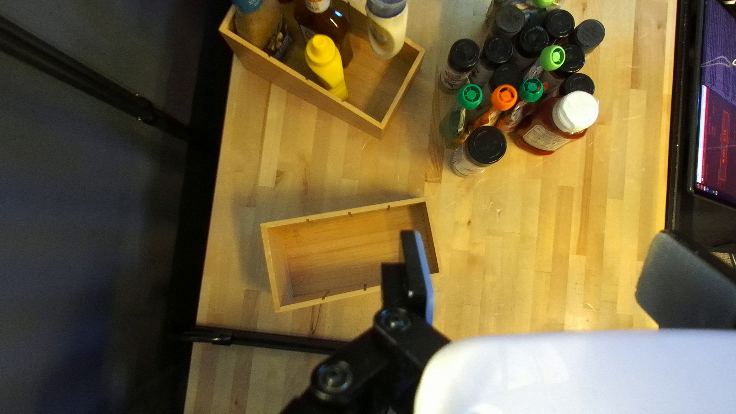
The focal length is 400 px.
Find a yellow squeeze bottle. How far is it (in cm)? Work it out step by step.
Position in the image: (326, 68)
Endpoints: (316, 75), (341, 60)
Size in pixels = √((341 - 316)² + (75 - 60)²) = 29 px
Physical size ≈ 4.2 cm
Depth = focal length × physical size / size in pixels = 400 × 4.2 / 29 = 57.9 cm
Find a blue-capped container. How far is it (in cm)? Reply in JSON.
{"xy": [258, 22], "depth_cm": 55.9}
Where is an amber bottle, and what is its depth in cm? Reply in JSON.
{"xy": [329, 29], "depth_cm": 57.5}
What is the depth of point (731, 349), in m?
0.076
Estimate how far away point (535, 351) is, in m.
0.076
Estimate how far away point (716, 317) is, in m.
0.117
